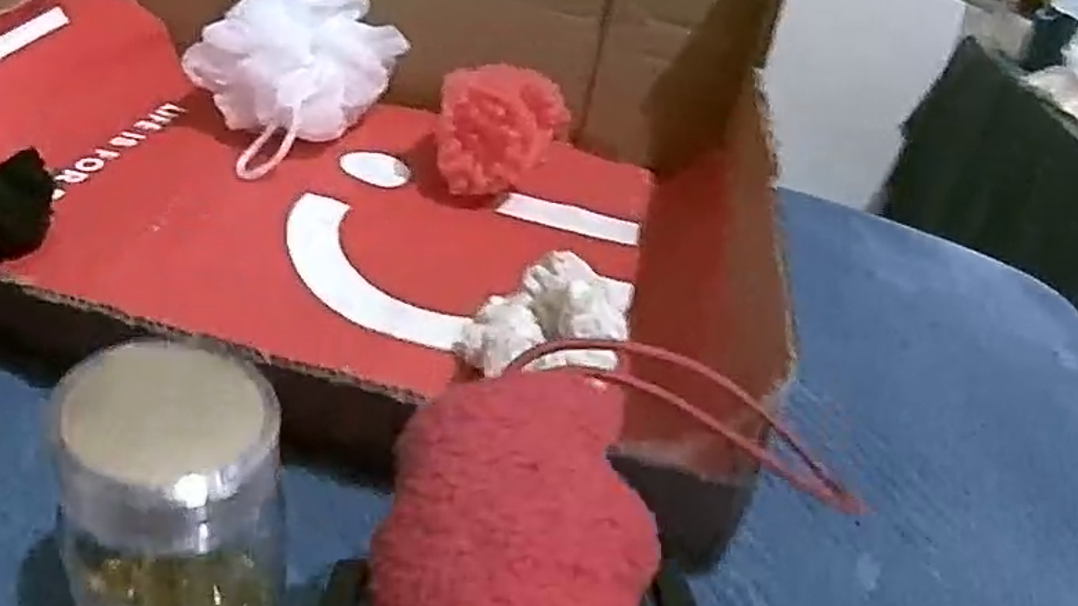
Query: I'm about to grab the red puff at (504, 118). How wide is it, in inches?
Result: 1.9 inches
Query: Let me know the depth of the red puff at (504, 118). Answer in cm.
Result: 34.0 centimetres
